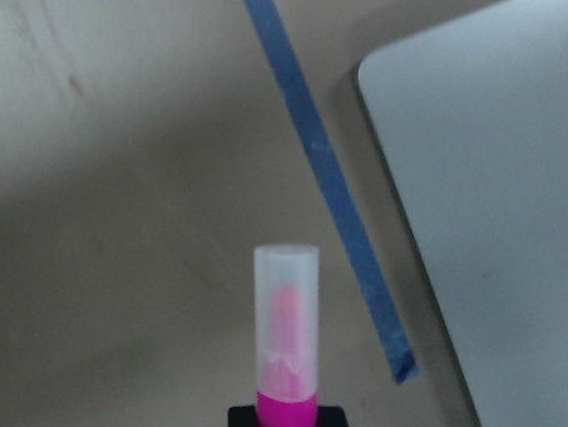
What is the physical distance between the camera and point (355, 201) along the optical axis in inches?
8.99

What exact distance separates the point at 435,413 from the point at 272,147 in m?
0.13

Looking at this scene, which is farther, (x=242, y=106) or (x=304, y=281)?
(x=242, y=106)

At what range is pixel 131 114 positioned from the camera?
21.3cm

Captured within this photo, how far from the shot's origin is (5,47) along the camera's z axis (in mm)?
204

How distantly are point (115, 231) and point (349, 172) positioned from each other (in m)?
0.09

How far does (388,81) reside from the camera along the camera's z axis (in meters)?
0.22

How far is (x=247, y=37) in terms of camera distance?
0.21 metres

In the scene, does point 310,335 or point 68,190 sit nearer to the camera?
point 310,335

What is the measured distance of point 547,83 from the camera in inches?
8.99

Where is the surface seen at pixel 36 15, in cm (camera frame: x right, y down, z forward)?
(-8.7, -7.0, 20.4)

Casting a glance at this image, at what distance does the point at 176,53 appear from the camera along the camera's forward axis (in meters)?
0.21

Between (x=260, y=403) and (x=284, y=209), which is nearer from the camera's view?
(x=260, y=403)

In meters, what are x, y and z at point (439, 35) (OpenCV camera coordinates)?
(0.057, -0.065, 0.220)

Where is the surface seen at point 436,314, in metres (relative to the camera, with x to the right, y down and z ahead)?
(0.062, 0.041, 0.241)

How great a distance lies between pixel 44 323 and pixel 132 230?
51mm

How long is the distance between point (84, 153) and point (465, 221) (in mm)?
148

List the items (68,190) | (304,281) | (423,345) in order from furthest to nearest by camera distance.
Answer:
(423,345)
(68,190)
(304,281)

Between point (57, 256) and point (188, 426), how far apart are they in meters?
0.09

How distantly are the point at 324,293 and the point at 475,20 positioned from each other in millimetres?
116

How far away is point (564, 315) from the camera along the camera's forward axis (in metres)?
0.24

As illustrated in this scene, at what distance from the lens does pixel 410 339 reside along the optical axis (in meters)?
0.24

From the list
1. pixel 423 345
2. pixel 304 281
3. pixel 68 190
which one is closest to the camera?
pixel 304 281
